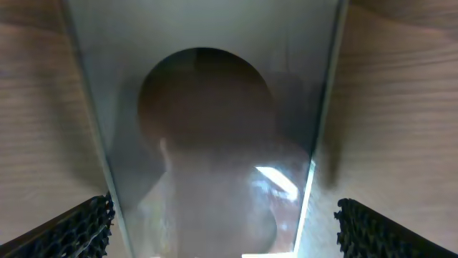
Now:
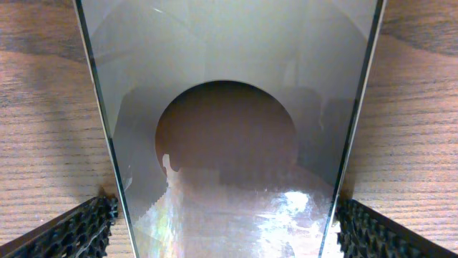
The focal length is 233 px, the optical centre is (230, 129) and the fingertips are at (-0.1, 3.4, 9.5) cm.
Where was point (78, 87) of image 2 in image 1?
[60, 59]
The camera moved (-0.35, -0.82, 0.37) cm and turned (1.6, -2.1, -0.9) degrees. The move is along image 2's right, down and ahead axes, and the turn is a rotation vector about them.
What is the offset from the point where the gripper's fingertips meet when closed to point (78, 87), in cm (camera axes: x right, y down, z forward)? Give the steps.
Same point in image 1: (60, 59)
Lens distortion: small
With the camera's turn undone = (60, 59) rotated by (-1.6, 2.1, 0.9) degrees = (75, 65)
Shift in y = 65 - 87 = -22 px
Pixels from centre = 65 - 129 = -64 px
Depth = (focal length · move down - pixels from centre · move ahead) / shift = (233 · (-0.82) - (-64) · 0.37) / (-22) = (-191.06 - (-23.68)) / (-22) = -167.38 / (-22) = 7.6 cm
Right of the camera = (x - centre x) · depth / focal length = (78 - 230) · 7.6 / 233 = -5.0 cm
Down from the camera = (y - centre y) · depth / focal length = (87 - 129) · 7.6 / 233 = -1.4 cm
Offset = (right, down, depth) - fingertips = (-5.0, -1.4, 7.6) - (-0.1, 3.4, 9.5) = (-4.9, -4.8, -1.9) cm
Between the fingers? no
